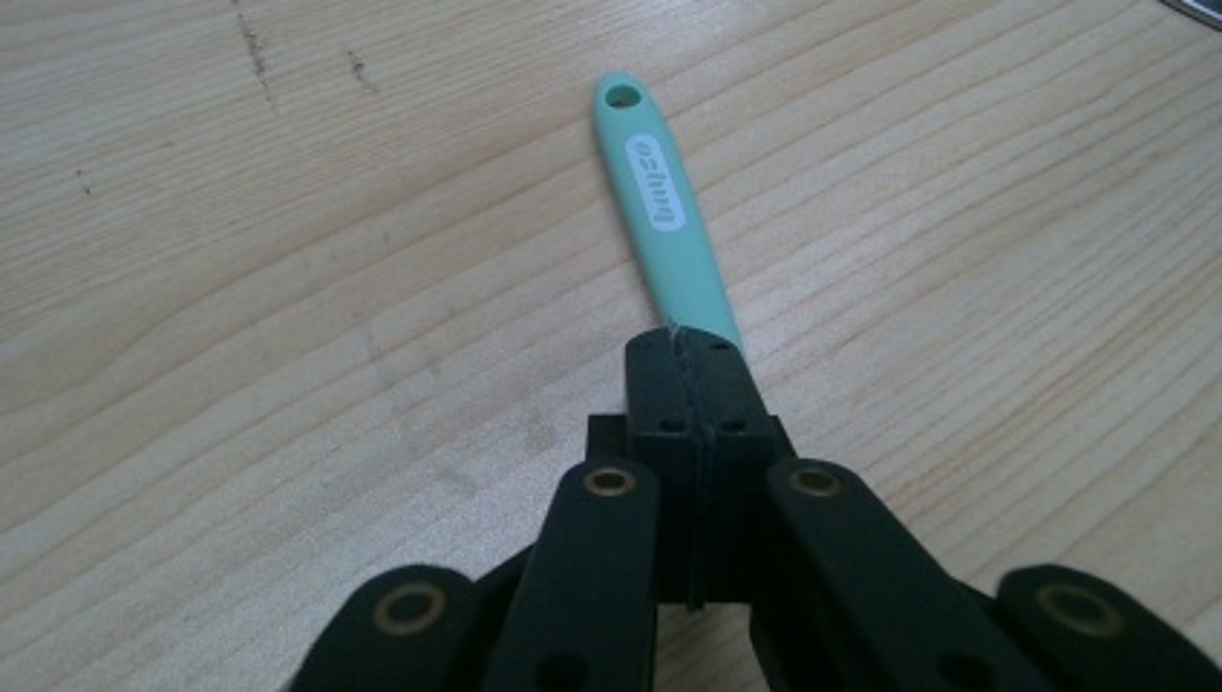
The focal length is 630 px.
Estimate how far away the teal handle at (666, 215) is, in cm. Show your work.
Real span ≈ 1.4 cm
Edge pixels: (630, 228), (696, 205)
Span in pixels = √((696 − 630)² + (228 − 205)²) = 70 px
Distance = focal length × real span / span in pixels = 630 × 1.4 / 70 = 12.6 cm
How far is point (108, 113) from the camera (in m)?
0.142
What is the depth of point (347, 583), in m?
0.102
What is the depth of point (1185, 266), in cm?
12.5
